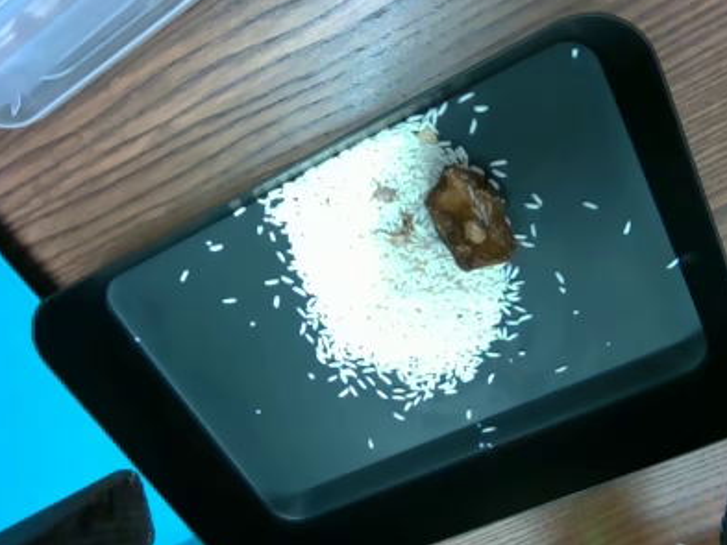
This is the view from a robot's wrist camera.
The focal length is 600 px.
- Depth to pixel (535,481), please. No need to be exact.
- The depth is 28 cm.
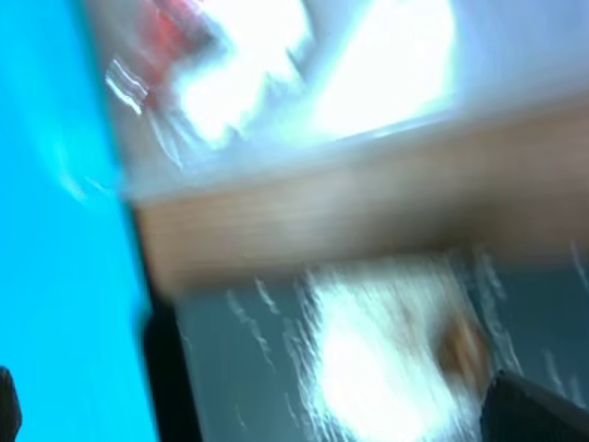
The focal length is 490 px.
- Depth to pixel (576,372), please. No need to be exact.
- The depth is 28 cm.
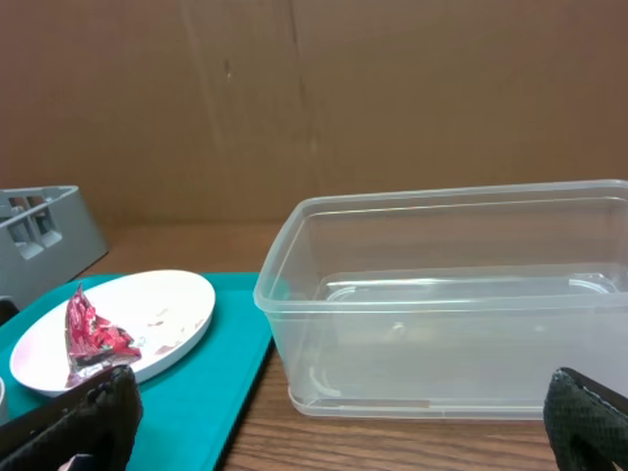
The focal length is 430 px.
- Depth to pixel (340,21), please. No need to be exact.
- The depth is 52 cm.
